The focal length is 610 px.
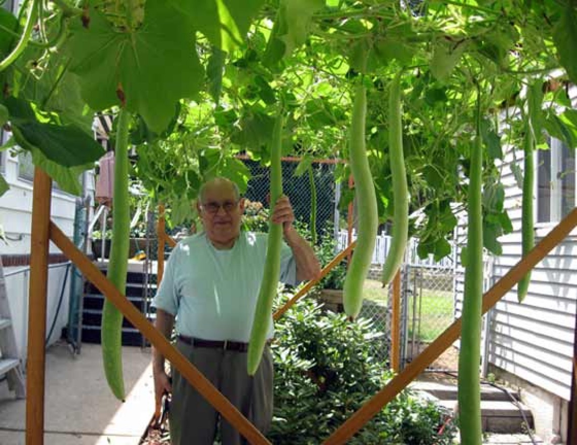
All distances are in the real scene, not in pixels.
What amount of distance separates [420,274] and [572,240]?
6.85ft

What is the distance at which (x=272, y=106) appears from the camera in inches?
76.4

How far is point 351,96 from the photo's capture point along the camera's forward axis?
5.86 feet

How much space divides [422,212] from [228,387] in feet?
3.30

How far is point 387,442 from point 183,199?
1.56 metres

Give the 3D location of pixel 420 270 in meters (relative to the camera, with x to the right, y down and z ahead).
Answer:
(1.38, 0.50, 6.34)

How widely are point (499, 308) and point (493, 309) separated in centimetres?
15

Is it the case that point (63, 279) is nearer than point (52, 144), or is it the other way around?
point (52, 144)

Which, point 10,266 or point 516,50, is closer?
point 516,50

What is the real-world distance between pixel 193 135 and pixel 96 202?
5869 mm

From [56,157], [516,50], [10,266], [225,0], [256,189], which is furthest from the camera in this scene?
[256,189]

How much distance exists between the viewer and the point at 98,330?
6.21 metres

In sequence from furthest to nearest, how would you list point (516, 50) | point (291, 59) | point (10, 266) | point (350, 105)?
1. point (10, 266)
2. point (350, 105)
3. point (291, 59)
4. point (516, 50)

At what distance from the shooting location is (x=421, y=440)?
3.18 m

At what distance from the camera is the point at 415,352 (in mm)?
5949

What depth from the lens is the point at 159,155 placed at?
100 inches

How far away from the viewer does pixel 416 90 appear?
1.43m

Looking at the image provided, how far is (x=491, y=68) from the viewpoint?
42.0 inches

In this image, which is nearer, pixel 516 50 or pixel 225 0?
pixel 225 0

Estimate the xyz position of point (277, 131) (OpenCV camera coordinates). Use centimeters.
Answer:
(-2, -15, 101)

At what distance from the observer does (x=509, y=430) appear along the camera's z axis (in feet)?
16.0

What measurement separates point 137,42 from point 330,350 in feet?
10.7

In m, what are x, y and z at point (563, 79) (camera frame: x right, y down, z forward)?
(0.57, -0.30, 1.27)
